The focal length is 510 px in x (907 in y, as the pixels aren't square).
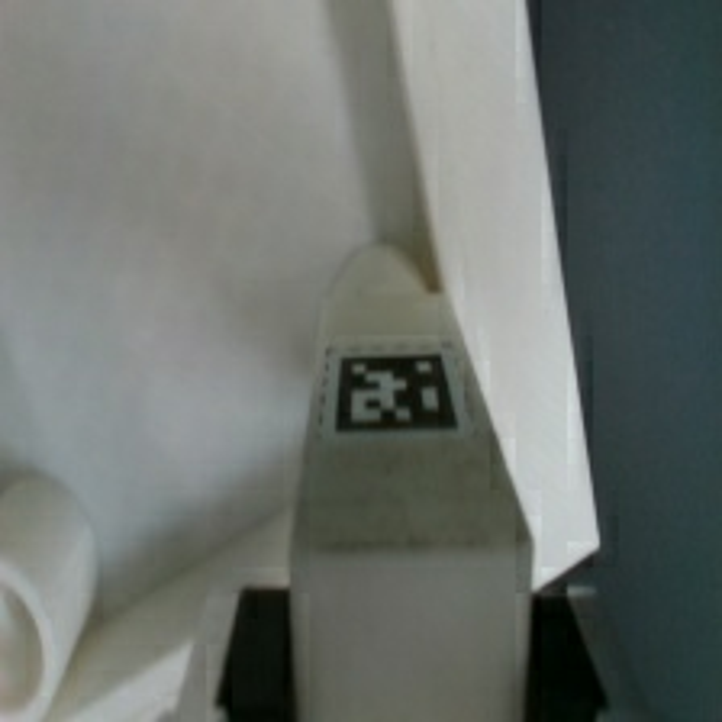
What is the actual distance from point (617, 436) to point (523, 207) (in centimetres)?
7.0

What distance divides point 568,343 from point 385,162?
0.180ft

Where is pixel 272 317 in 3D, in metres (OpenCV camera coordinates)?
(-0.027, -0.006, 0.149)

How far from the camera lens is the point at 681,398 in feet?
0.526

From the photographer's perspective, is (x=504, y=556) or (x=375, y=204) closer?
(x=504, y=556)

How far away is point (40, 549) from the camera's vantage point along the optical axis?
0.145m

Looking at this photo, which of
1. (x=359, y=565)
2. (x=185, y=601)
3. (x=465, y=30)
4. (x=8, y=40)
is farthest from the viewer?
(x=185, y=601)

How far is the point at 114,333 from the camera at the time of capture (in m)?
0.149

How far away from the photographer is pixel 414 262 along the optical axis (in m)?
0.144

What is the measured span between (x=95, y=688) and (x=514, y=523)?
0.442 ft

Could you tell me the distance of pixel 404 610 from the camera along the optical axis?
0.064 meters

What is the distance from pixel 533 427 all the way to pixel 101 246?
12.1 centimetres

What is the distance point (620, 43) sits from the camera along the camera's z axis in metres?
0.140

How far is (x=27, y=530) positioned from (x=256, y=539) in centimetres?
6.4

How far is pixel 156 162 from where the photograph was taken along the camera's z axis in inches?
5.48

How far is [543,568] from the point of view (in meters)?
0.137

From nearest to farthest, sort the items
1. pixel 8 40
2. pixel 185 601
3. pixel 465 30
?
pixel 465 30, pixel 8 40, pixel 185 601

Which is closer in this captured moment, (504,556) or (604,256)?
(504,556)

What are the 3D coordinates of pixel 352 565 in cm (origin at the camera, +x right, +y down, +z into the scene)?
(-0.2, 1.5, 6.3)

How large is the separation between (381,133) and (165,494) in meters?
0.091

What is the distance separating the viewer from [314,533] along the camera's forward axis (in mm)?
64

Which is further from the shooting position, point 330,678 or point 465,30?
point 465,30

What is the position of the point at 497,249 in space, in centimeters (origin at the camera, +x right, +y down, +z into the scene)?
(3.1, -1.4, 12.0)
